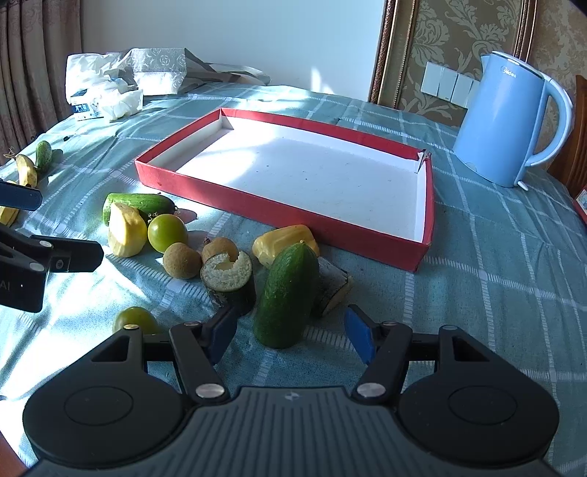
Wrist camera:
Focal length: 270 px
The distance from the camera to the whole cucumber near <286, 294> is 15.0 centimeters.
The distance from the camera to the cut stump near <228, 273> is 17.3 centimeters.
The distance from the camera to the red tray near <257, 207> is 24.2 centimeters.
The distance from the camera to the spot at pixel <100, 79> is 42.9 centimeters.
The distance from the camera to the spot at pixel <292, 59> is 67.9 centimeters.
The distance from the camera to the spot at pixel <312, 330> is 18.6 centimeters.
